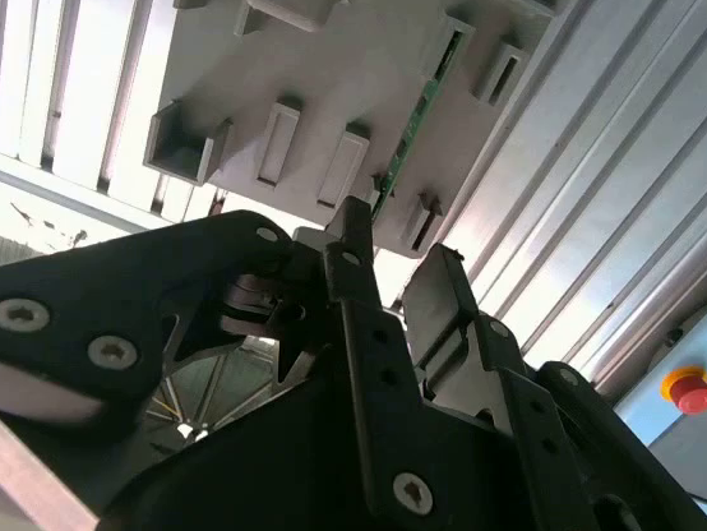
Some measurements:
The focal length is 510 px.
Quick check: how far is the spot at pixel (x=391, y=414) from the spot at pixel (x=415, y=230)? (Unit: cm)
~27.2 cm
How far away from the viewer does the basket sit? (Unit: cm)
No basket in view, so I can't say.
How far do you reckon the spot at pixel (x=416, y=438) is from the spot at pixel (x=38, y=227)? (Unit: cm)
~40.0 cm
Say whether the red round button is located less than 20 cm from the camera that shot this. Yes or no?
no
